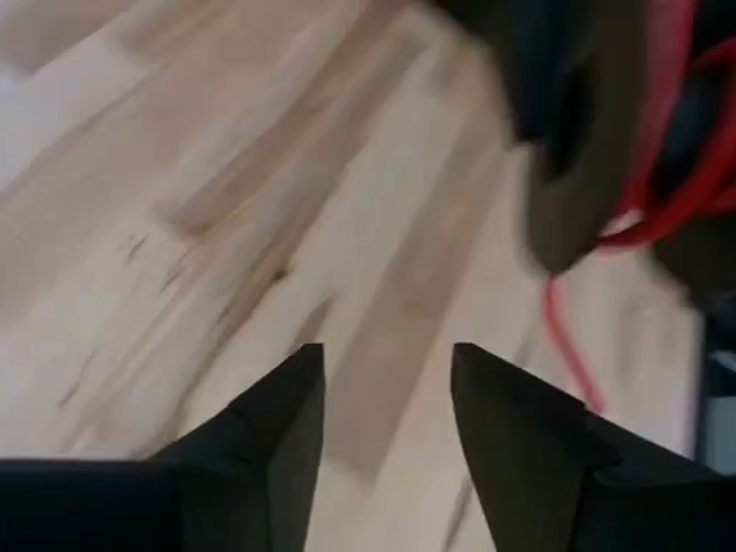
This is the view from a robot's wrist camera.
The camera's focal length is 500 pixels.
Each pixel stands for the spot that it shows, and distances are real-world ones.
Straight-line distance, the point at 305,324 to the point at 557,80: 165 mm.
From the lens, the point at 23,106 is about 240 mm away.
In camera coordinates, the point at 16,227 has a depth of 216 mm.
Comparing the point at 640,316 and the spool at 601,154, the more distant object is the point at 640,316.
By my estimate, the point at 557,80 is 136 mm from the camera.
